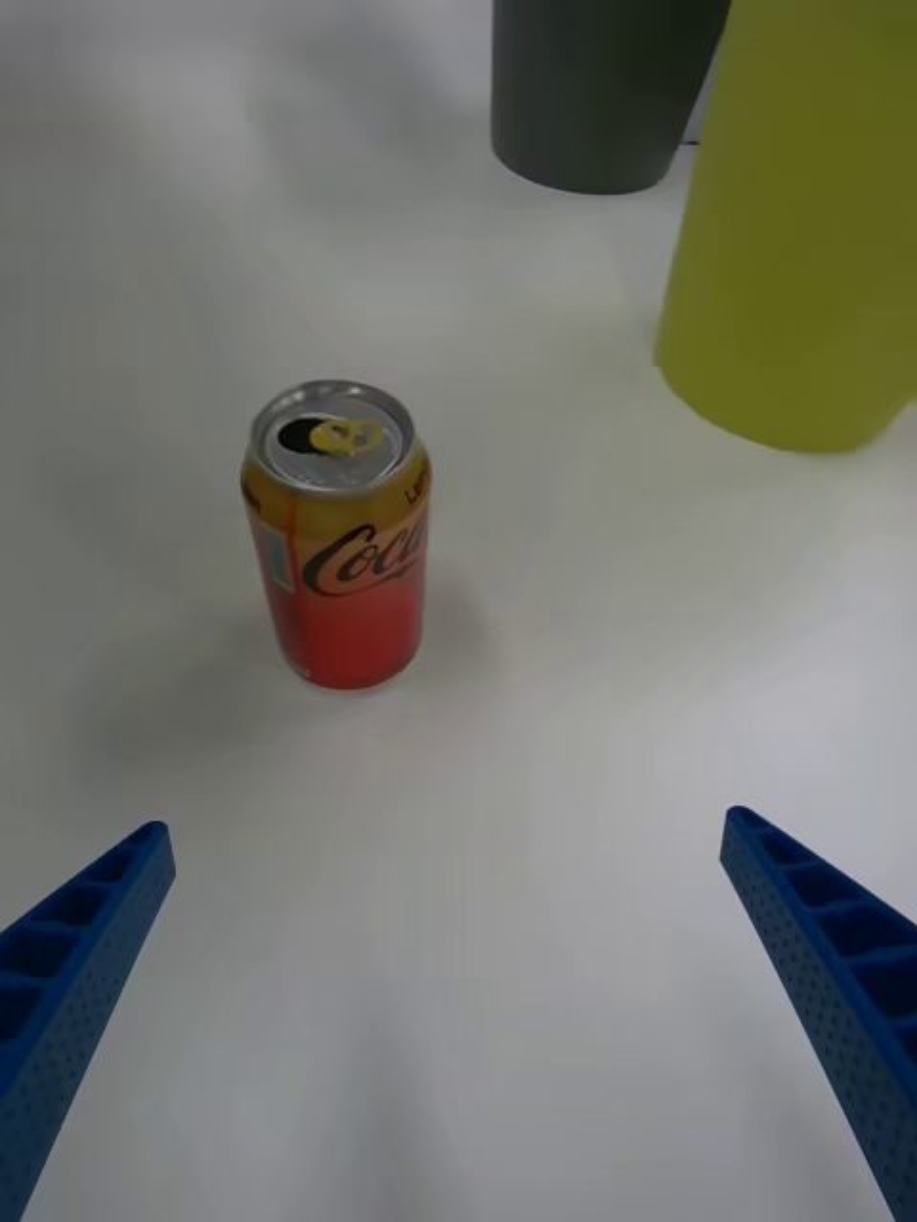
How wide is the can, for grasping purposes in m? Roughly is fine. I'd estimate 0.06 m.
From the camera, how far is the can in m? Roughly is fine. I'd estimate 0.24 m.
